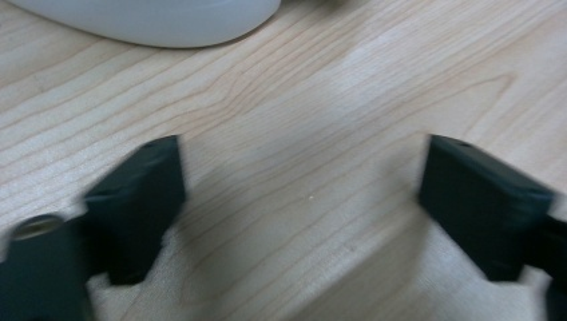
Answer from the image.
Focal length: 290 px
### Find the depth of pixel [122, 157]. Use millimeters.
roughly 109 millimeters

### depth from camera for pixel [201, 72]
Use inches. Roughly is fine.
roughly 5 inches

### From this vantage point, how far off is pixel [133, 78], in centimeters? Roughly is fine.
roughly 12 centimeters

